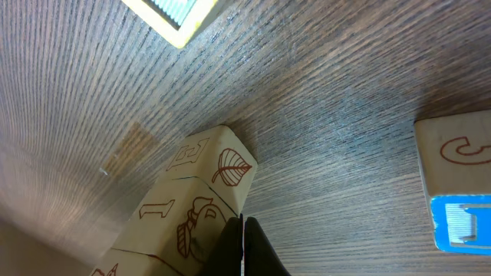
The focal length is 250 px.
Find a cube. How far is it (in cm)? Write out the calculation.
Location: (453, 136)
Endpoints: (453, 116), (453, 251)
Span in pixels = 251 - 116 = 135 px
Real span ~ 4.1 cm
Depth = focal length * real span / span in pixels = 250 * 4.1 / 135 = 7.6 cm
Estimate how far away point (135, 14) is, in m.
0.089
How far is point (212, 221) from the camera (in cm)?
9.3
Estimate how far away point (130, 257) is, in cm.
7.9
